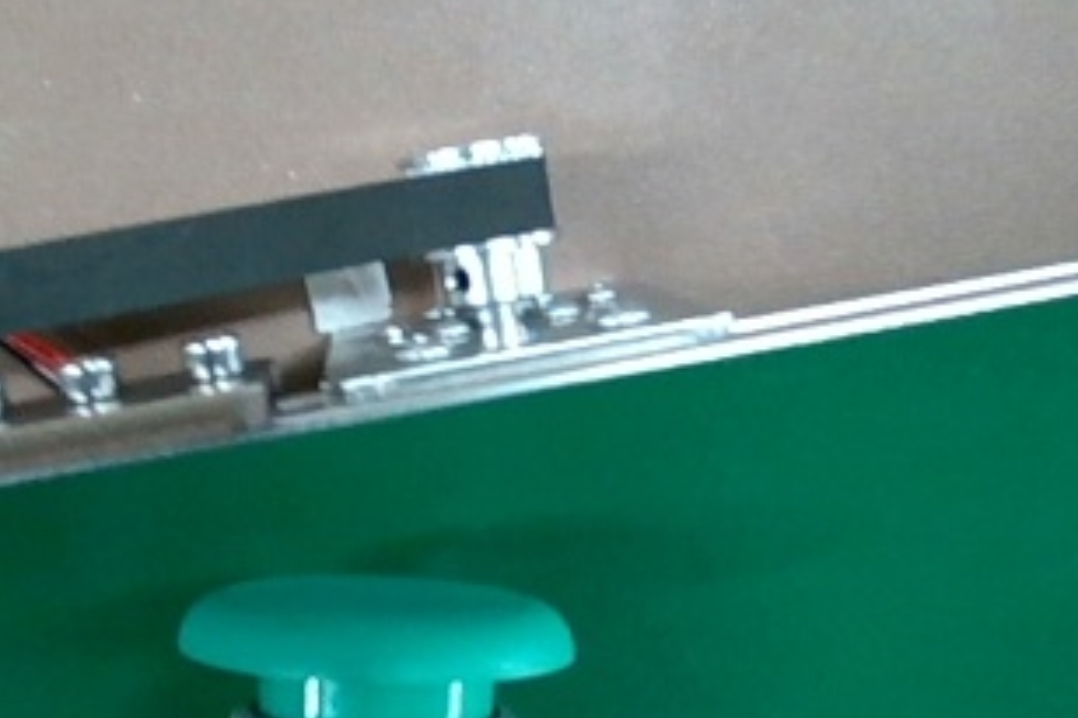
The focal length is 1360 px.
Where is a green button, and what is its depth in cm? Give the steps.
Position in the image: (362, 660)
Edges: (204, 661), (568, 661)
Apparent size = 568 - 204 = 364 px
Physical size: about 3.7 cm
Depth = focal length * physical size / apparent size = 1360 * 3.7 / 364 = 13.8 cm
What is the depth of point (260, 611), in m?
0.138
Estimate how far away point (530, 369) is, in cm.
15.9
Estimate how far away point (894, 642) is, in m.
0.170
